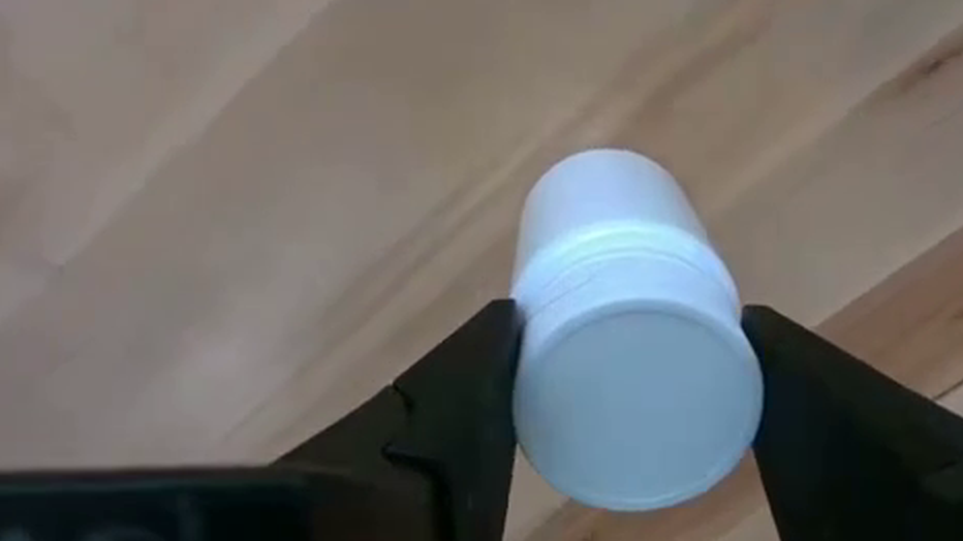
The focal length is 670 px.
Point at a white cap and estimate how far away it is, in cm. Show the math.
Location: (641, 380)
Edges: (526, 331), (741, 328)
Size in the image = sqrt((741 - 526)^2 + (331 - 328)^2) = 215 px
True size ≈ 2.9 cm
Depth = focal length * true size / size in the image = 670 * 2.9 / 215 = 9.0 cm
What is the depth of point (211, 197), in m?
0.15
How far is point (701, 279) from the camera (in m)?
0.10
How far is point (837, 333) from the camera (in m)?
0.17
